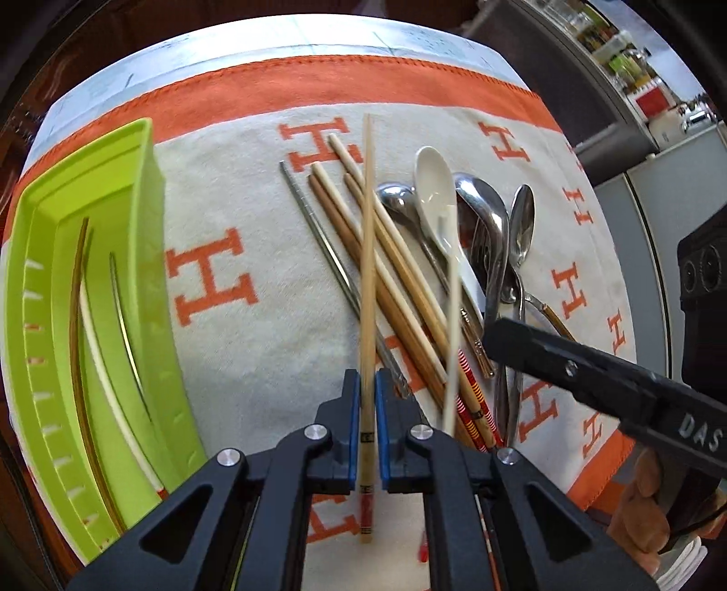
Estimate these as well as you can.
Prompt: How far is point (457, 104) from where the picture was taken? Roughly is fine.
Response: It's roughly 20 cm from the lens.

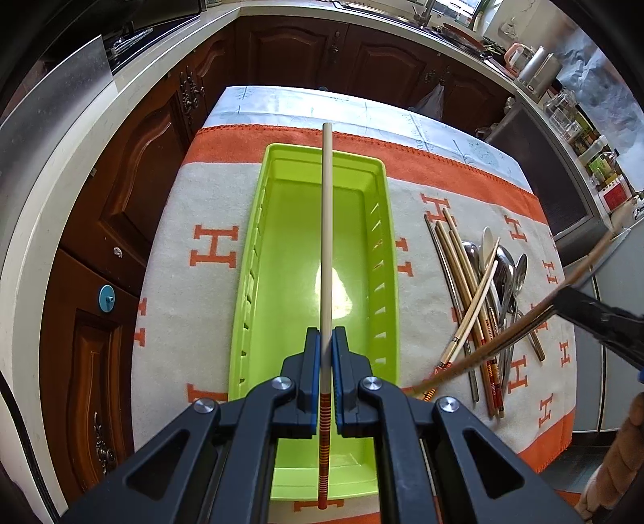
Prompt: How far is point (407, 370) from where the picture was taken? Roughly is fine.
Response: It's roughly 21 cm from the lens.

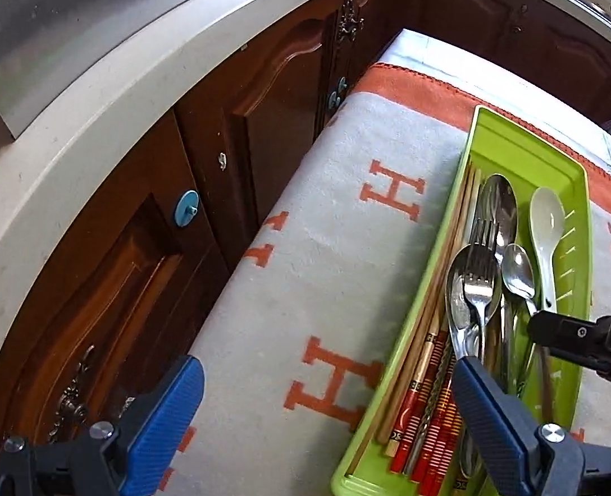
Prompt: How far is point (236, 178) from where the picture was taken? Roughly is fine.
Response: It's roughly 40 cm from the lens.

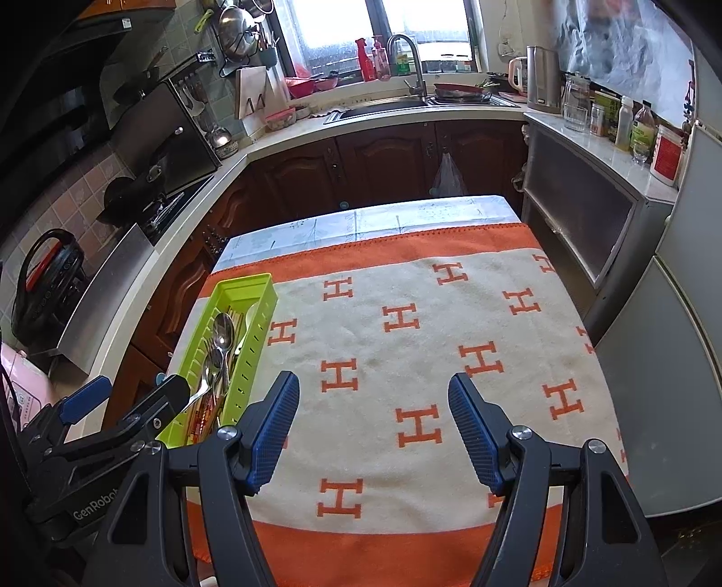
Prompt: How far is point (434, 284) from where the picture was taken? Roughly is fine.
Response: It's roughly 41 cm from the lens.

